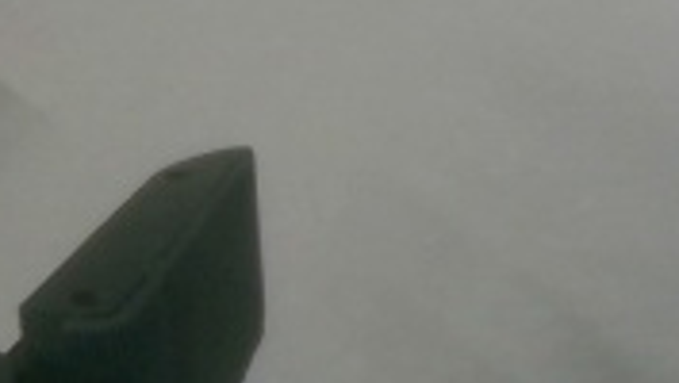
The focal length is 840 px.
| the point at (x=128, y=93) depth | 188 mm |
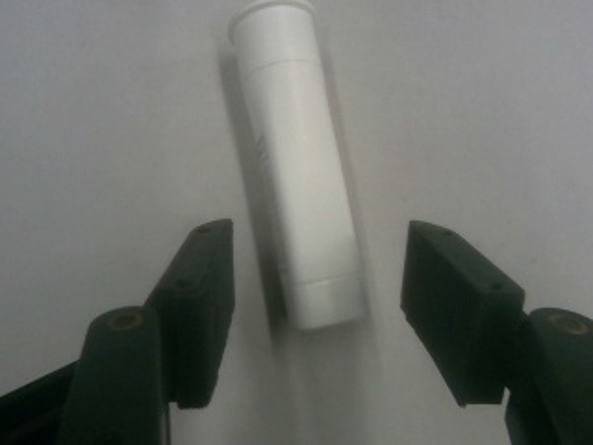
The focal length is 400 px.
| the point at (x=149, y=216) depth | 121 mm |
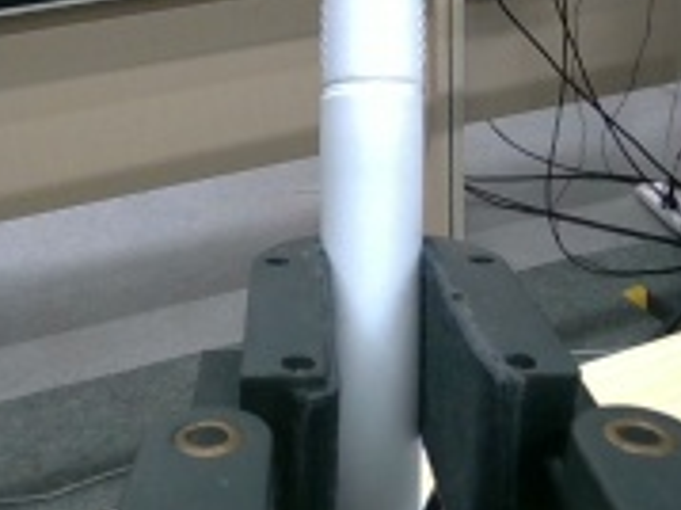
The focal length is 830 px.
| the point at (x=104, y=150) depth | 1508 mm |
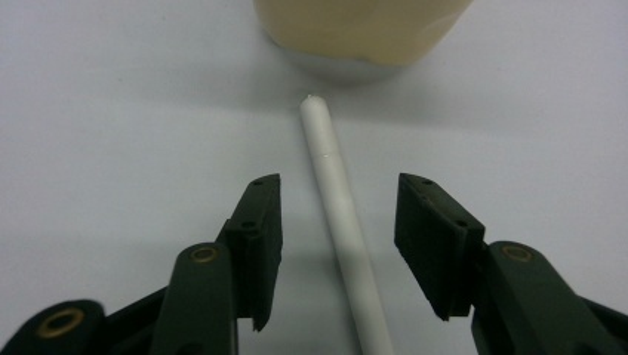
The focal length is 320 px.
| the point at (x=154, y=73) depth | 151 mm |
